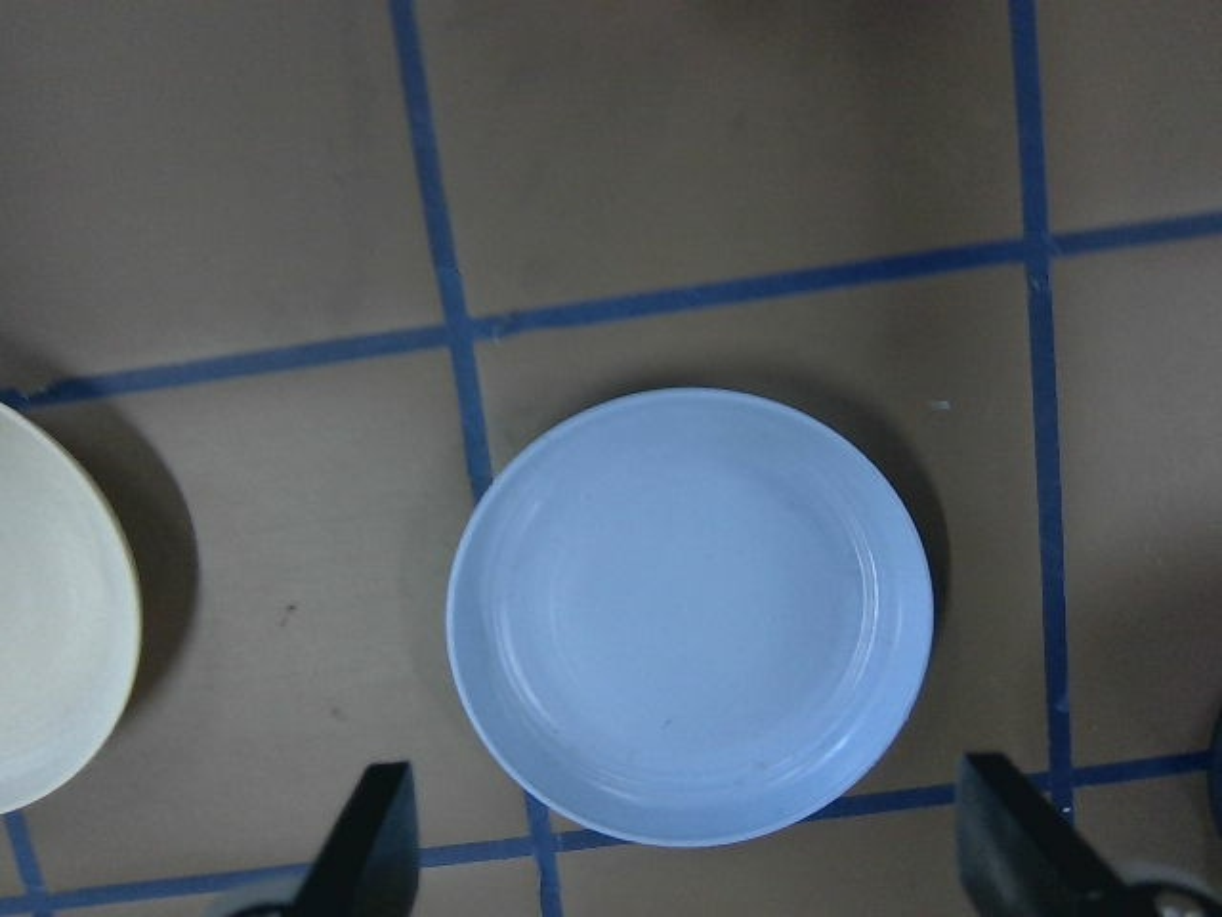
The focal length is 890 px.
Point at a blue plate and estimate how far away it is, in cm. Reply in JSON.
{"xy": [690, 619], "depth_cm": 39.0}
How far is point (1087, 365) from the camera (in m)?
0.367
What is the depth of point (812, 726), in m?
0.395
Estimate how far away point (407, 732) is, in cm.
40.6
